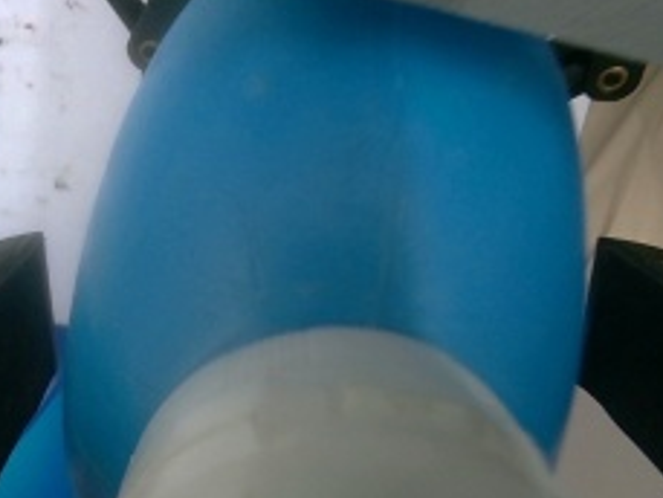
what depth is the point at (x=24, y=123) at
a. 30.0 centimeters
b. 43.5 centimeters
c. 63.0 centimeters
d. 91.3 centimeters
a
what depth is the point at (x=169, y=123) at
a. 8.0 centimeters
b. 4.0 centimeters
a
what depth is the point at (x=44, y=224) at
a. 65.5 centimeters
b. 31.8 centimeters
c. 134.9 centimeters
b
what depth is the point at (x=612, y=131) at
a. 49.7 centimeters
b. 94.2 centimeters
a
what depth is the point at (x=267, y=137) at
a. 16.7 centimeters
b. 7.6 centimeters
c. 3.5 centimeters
b
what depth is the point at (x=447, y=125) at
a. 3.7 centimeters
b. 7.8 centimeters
b
